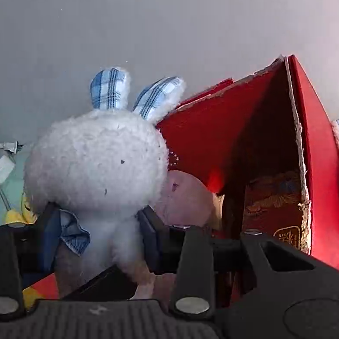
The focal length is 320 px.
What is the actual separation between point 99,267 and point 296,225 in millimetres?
160

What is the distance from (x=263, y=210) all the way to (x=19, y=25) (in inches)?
14.11

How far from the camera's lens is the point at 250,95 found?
238 millimetres

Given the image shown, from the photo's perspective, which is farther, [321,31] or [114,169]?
[321,31]

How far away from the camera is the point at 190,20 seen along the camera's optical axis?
0.950 feet

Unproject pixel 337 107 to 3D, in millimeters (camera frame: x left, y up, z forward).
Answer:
(-183, 59, 311)

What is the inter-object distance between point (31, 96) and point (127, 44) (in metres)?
0.23

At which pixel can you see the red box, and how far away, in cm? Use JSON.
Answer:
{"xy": [317, 162], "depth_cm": 16.3}

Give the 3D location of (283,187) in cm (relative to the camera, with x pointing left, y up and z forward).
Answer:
(-9.5, -1.6, 25.8)

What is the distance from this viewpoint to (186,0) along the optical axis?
272 millimetres

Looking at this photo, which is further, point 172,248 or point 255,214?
point 255,214

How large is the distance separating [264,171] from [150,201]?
194mm

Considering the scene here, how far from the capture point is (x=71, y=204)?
123 millimetres

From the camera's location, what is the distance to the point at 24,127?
574 millimetres

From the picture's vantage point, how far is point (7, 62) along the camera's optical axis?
1.393ft

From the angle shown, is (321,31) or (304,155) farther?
(321,31)

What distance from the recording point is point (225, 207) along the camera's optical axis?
0.31 metres

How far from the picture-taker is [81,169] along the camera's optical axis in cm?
12.1

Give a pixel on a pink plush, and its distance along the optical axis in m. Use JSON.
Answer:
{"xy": [186, 197], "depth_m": 0.277}
